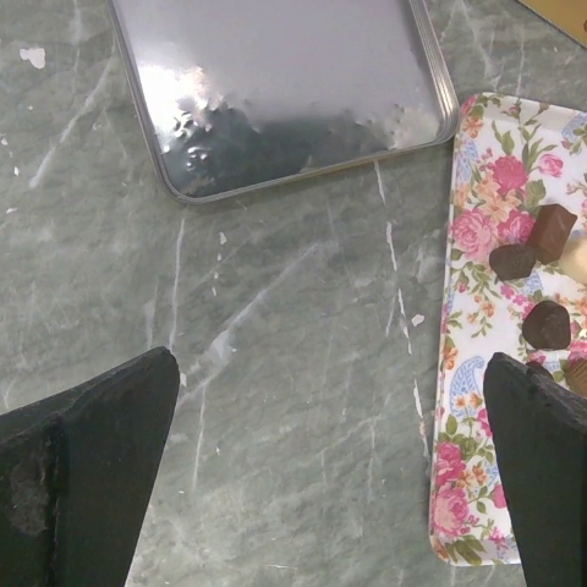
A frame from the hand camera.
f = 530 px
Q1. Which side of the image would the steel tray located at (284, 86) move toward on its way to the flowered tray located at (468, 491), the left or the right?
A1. right

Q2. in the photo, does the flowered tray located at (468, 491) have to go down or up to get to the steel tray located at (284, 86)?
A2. up

